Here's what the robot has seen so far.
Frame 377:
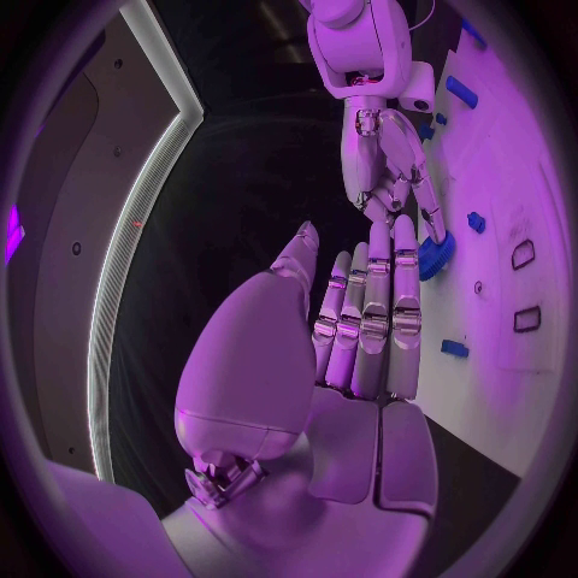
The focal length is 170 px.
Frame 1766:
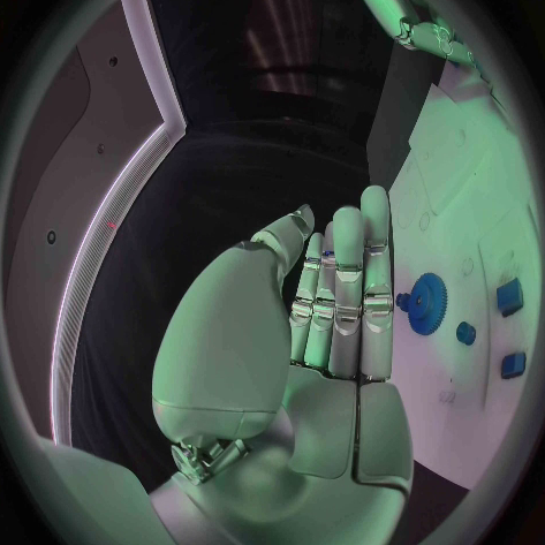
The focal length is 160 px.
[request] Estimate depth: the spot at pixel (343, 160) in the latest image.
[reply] Relative to the camera, the spot at pixel (343, 160) in the latest image sits at a depth of 71.5 cm.
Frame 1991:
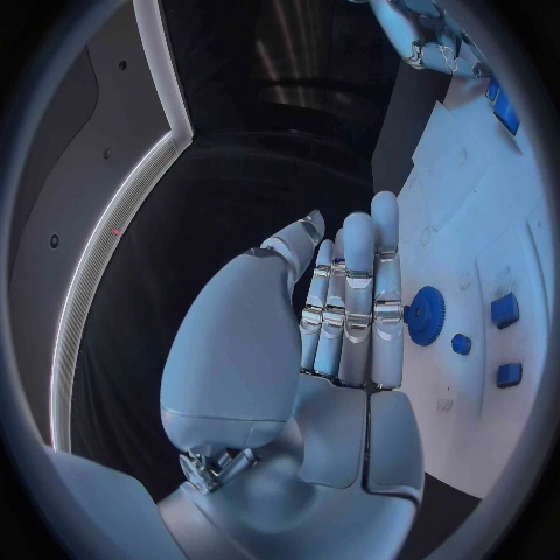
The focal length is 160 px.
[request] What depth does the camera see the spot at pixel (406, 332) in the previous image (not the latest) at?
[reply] Along the camera's viewing axis, the spot at pixel (406, 332) in the previous image (not the latest) is 17.6 cm out.
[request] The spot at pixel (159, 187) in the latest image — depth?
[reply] The picture puts the spot at pixel (159, 187) in the latest image at a depth of 102.4 cm.
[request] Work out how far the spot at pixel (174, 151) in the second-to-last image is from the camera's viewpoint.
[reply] The z-distance from the camera to the spot at pixel (174, 151) in the second-to-last image is 111.9 cm.
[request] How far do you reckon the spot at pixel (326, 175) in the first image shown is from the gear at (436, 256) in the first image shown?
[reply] The distance of the spot at pixel (326, 175) in the first image shown from the gear at (436, 256) in the first image shown is about 59.7 cm.
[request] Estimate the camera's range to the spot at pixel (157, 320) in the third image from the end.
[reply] Measured from the camera, the spot at pixel (157, 320) in the third image from the end is 71.9 cm away.
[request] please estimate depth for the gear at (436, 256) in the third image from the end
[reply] The camera depth at the gear at (436, 256) in the third image from the end is 15.0 cm.
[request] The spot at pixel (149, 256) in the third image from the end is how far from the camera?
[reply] The camera sees the spot at pixel (149, 256) in the third image from the end at a depth of 85.3 cm.
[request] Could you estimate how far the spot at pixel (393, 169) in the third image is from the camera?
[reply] From the lens, the spot at pixel (393, 169) in the third image is about 35.4 cm away.
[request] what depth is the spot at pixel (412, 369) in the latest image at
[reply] The camera is separated from the spot at pixel (412, 369) in the latest image by 16.2 cm.
